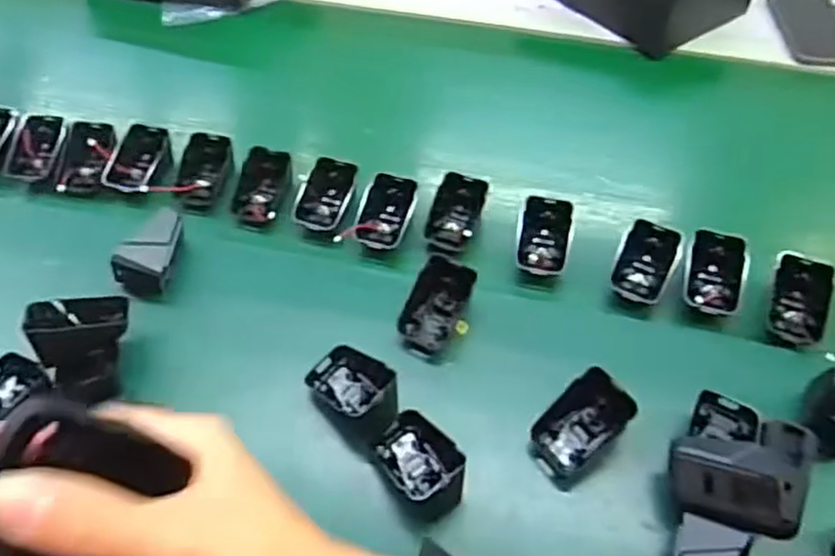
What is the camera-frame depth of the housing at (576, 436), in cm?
47.7
